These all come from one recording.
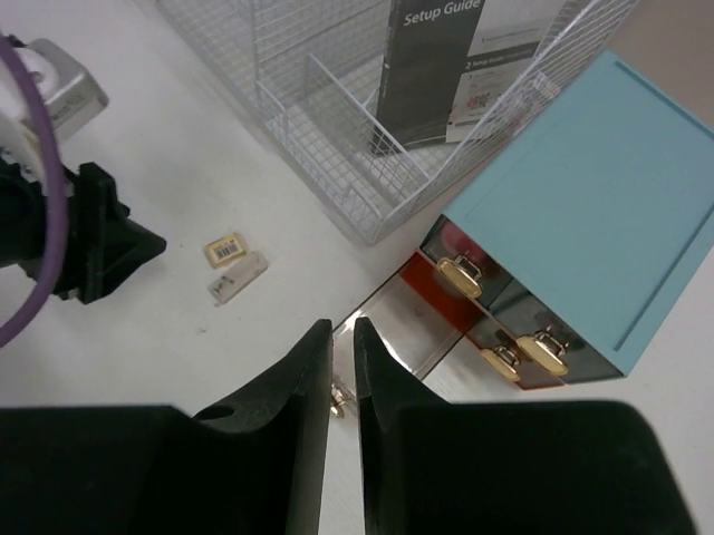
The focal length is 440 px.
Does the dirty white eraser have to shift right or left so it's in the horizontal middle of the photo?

right

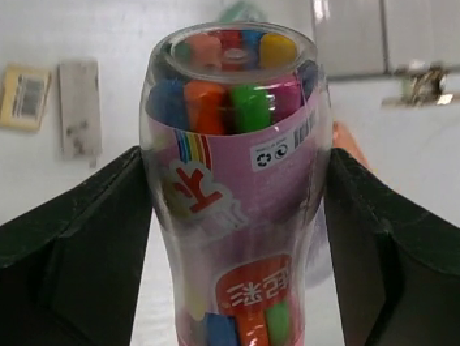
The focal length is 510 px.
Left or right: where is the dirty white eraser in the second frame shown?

left

